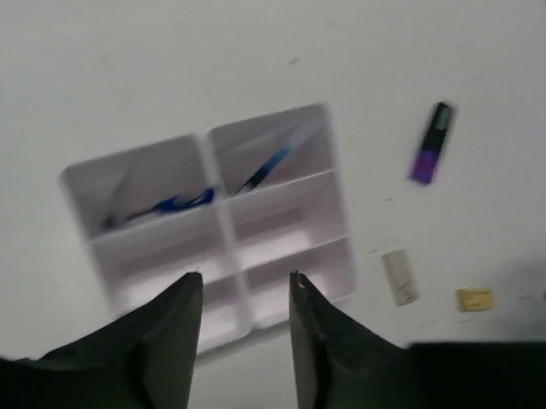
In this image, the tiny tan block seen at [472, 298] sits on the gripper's right.
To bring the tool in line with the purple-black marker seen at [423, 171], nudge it right.
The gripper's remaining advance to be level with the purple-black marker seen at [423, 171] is 250 millimeters.
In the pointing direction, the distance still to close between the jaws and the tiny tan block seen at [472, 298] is 132 millimeters.
